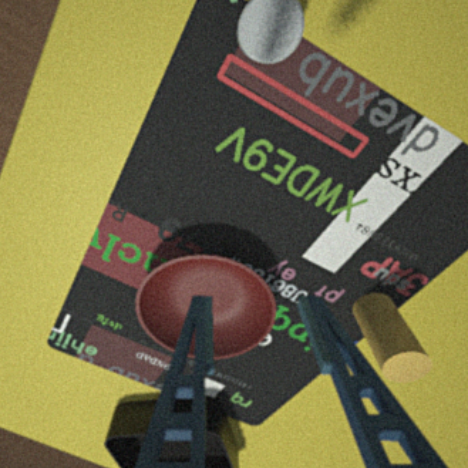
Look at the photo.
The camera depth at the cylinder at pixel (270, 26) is 16.5 cm.
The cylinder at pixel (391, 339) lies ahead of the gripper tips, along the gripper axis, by 9.0 cm.
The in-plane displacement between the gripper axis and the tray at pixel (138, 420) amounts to 9.2 cm to the left and 30.7 cm down.
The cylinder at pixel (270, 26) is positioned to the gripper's right.
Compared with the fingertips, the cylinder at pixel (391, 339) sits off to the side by 12.7 cm to the right.
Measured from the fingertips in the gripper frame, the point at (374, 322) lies 12.5 cm to the right, 12.7 cm down and 11.0 cm forward.
